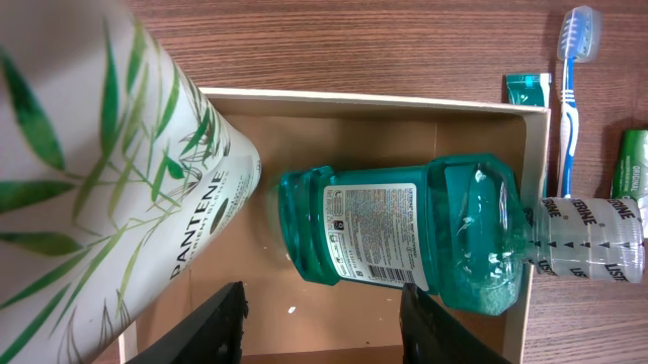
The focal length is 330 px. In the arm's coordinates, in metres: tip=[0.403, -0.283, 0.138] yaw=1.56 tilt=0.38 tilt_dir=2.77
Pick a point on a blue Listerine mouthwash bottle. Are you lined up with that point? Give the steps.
Blue Listerine mouthwash bottle: at (390, 226)
Where the gripper would land: (298, 219)
Offset right in the image ≈ 0.043 m
Offset up in the image ≈ 0.005 m (measured in the arm's xy plane; from this camera angle, the point appears below the landing spot)
Image right, in the arm's axes = (cos(yaw), sin(yaw)) = (cos(1.56), sin(1.56)) = (0.011, 1.000)
Image up, in the arm's axes = (-sin(yaw), cos(yaw)) = (-1.000, 0.011)
Move = offset right × image right + offset up × image up = 0.043 × (0.011, 1.000) + 0.005 × (-1.000, 0.011) = (-0.005, 0.043) m
New position = tip + move = (0.403, -0.283) + (-0.005, 0.043) = (0.398, -0.240) m
Length of the move = √((-0.005)² + 0.043²) = 0.043 m
Lined up (within 0.02 m)? 0.043 ≥ 0.02, so no
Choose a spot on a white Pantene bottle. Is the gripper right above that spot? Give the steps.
White Pantene bottle: at (132, 168)
Where the gripper would land: (298, 219)
Offset right in the image ≈ -0.036 m
Offset up in the image ≈ 0.041 m
Image right, in the arm's axes = (cos(yaw), sin(yaw)) = (cos(1.56), sin(1.56)) = (0.011, 1.000)
Image up, in the arm's axes = (-sin(yaw), cos(yaw)) = (-1.000, 0.011)
Move = offset right × image right + offset up × image up = -0.036 × (0.011, 1.000) + 0.041 × (-1.000, 0.011) = (-0.041, -0.036) m
New position = tip + move = (0.403, -0.283) + (-0.041, -0.036) = (0.362, -0.319) m
Length of the move = √((-0.041)² + (-0.036)²) = 0.055 m
Lined up (within 0.02 m)? 0.055 ≥ 0.02, so no
